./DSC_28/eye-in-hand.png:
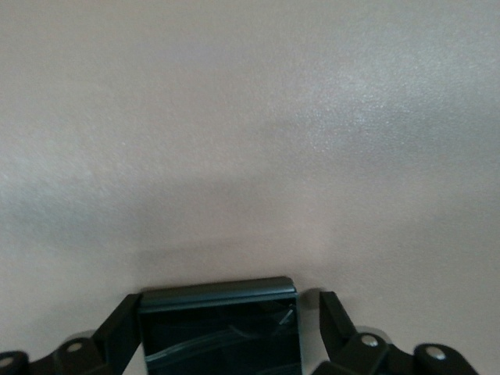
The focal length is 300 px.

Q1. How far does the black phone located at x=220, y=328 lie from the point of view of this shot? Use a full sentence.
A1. The depth of the black phone located at x=220, y=328 is 13.7 centimeters.

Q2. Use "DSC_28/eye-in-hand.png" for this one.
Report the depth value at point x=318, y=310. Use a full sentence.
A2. From the lens, point x=318, y=310 is about 15.2 centimeters away.

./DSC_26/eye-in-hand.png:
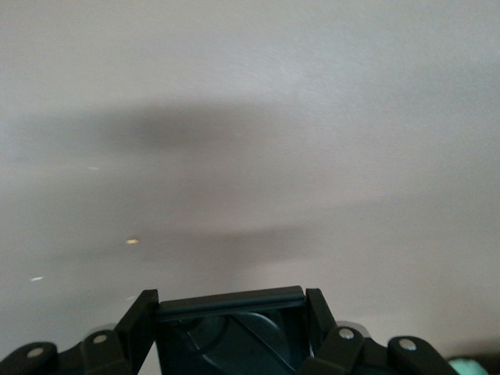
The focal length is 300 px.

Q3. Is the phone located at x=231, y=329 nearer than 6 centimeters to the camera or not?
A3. no

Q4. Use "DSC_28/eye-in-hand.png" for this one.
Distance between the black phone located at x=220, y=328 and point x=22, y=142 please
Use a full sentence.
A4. The actual distance between the black phone located at x=220, y=328 and point x=22, y=142 is close to 12.8 centimeters.

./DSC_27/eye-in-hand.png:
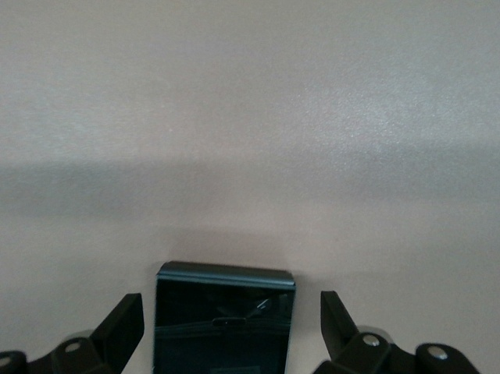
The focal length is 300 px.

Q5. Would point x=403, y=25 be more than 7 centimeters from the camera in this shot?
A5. yes

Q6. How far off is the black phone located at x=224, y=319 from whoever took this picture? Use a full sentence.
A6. From the lens, the black phone located at x=224, y=319 is about 16.0 centimeters away.

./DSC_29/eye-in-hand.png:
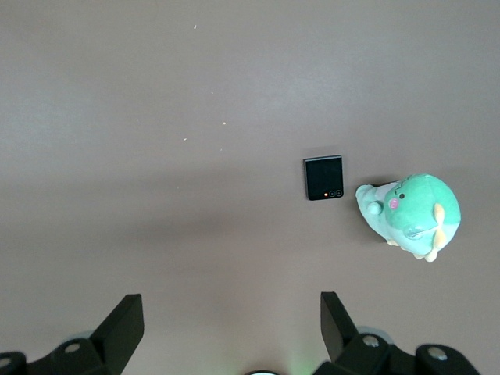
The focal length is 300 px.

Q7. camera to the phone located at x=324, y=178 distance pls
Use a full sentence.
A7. The camera's distance to the phone located at x=324, y=178 comes out to 58.6 centimeters.

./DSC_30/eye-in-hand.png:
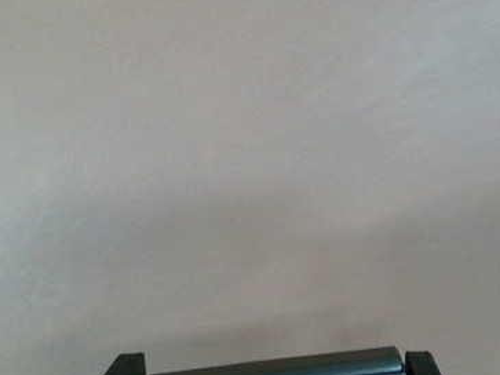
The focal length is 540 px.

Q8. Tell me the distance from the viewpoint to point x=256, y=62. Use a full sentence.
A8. The distance between the lens and point x=256, y=62 is 23.7 centimeters.

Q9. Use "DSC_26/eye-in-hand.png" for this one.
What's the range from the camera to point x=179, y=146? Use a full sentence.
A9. As far as I can tell, point x=179, y=146 is 21.4 centimeters from the camera.

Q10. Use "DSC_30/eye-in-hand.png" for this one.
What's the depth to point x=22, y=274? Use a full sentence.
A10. As far as I can tell, point x=22, y=274 is 25.9 centimeters from the camera.

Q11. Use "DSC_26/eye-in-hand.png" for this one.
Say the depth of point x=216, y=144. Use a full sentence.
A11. Point x=216, y=144 appears at a camera distance of 21.5 centimeters.

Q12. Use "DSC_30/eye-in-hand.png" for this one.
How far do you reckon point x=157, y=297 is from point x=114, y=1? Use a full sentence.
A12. The distance of point x=157, y=297 from point x=114, y=1 is about 13.4 centimeters.

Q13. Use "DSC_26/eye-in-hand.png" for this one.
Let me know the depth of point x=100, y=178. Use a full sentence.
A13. Point x=100, y=178 sits 21.8 centimeters from the camera.

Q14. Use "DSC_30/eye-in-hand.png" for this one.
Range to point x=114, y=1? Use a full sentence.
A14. From the lens, point x=114, y=1 is about 24.3 centimeters away.

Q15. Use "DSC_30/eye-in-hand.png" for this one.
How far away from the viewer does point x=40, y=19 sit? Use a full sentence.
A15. Along the camera's viewing axis, point x=40, y=19 is 24.8 centimeters out.

